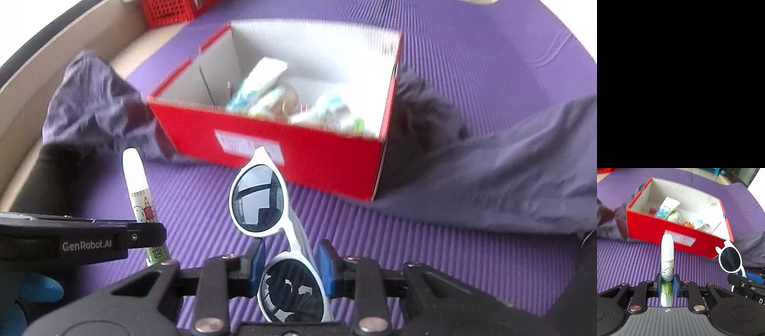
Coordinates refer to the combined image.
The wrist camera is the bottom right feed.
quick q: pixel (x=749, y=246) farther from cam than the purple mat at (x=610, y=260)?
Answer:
yes
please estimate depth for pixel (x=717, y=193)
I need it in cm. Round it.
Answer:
72 centimetres
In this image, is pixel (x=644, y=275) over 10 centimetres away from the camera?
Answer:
yes
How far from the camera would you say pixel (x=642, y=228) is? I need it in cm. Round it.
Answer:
26 centimetres
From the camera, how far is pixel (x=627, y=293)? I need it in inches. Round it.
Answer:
3 inches
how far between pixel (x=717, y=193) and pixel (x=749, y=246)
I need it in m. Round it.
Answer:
0.55 metres
